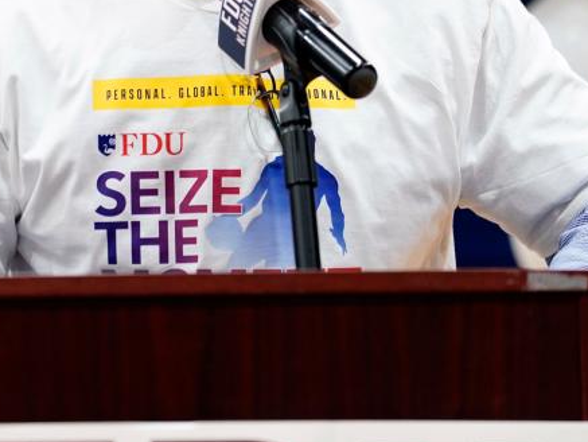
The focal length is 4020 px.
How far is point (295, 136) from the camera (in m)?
3.340
